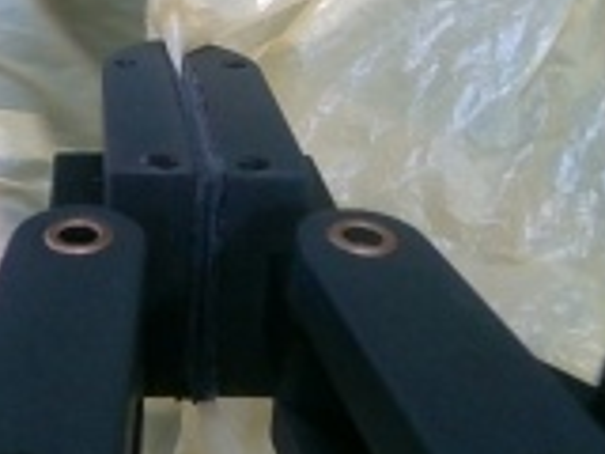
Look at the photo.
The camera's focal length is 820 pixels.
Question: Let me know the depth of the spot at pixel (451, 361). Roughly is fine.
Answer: 7cm.

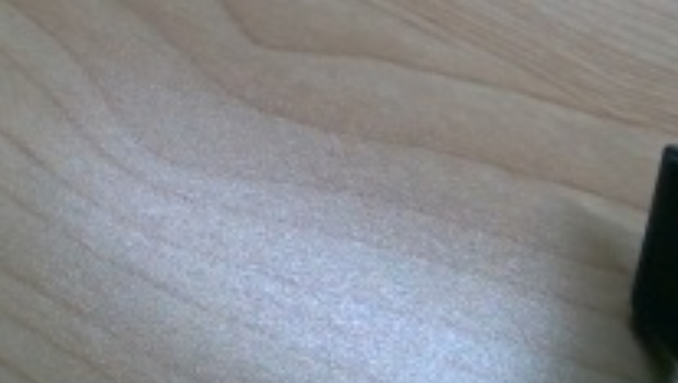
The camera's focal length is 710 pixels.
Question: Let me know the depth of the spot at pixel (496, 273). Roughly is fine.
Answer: 10cm.

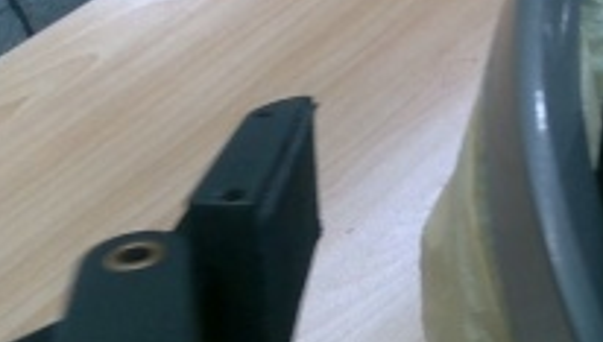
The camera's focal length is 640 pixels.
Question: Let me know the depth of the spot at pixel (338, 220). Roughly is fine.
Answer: 39cm.

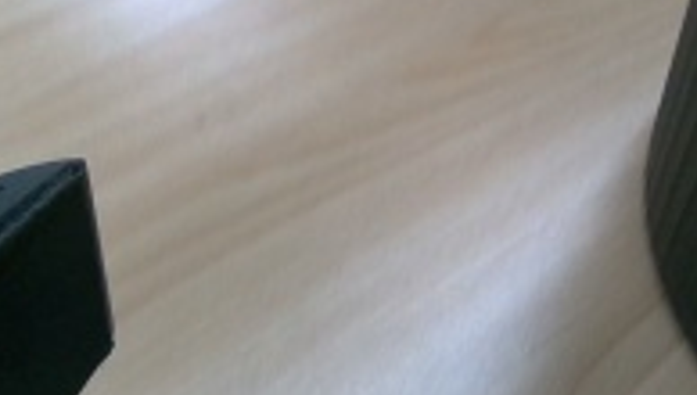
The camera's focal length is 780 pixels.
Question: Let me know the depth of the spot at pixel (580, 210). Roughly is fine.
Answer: 22cm.

